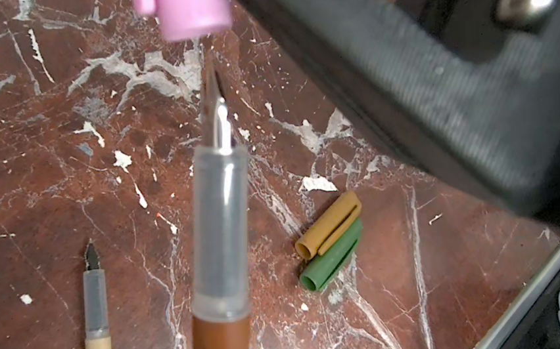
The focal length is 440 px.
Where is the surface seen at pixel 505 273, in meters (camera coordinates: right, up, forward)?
(0.175, -0.075, 0.377)

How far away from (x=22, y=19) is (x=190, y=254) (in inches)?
6.12

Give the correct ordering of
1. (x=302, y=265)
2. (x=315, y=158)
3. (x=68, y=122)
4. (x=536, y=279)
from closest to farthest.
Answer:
(x=68, y=122) → (x=302, y=265) → (x=315, y=158) → (x=536, y=279)

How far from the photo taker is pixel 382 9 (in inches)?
2.57

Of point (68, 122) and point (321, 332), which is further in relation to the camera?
point (321, 332)

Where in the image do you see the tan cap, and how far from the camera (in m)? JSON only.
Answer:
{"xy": [329, 227], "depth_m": 0.284}

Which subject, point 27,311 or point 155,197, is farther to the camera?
point 155,197

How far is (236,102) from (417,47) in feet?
0.766

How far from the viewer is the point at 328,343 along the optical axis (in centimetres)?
27.4

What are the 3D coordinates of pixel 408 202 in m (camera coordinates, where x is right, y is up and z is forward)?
(0.093, -0.020, 0.345)

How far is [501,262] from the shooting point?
1.237 ft

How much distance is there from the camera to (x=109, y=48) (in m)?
0.255

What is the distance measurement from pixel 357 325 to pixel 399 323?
3.6cm

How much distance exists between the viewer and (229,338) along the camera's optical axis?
8.2 cm

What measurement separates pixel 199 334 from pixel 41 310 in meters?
0.155

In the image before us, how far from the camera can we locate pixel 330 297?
0.285m

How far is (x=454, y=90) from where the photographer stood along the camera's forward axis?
65 millimetres

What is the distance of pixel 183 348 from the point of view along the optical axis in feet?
0.749

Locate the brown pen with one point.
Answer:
[219, 267]
